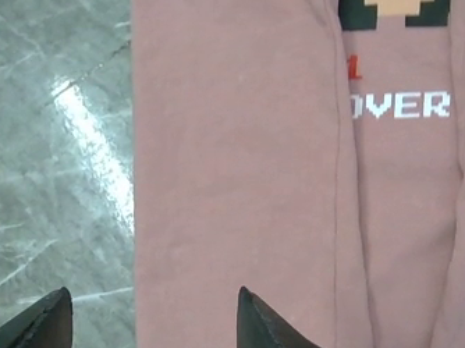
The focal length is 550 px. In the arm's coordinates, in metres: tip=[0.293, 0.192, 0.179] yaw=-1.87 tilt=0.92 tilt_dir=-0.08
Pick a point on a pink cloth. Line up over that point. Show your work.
Pink cloth: at (254, 196)
Going straight down, the gripper lands at: (246, 271)
Gap right in the image: about 0.005 m
Gap up in the image: about 0.042 m
Image right, in the arm's axes = (cos(yaw), sin(yaw)) = (cos(-1.87), sin(-1.87)) = (-0.295, -0.956)
Image up, in the arm's axes = (-sin(yaw), cos(yaw)) = (0.956, -0.295)
Move = gap right * image right + gap up * image up = 0.005 * (-0.295, -0.956) + 0.042 * (0.956, -0.295) = (0.039, -0.017) m
New position = tip + move = (0.293, 0.192) + (0.039, -0.017) = (0.332, 0.175) m
Length of the move = sqrt(0.039^2 + (-0.017)^2) = 0.043 m
Lined up before moving (within 0.02 m)? 0.043 >= 0.02, so no
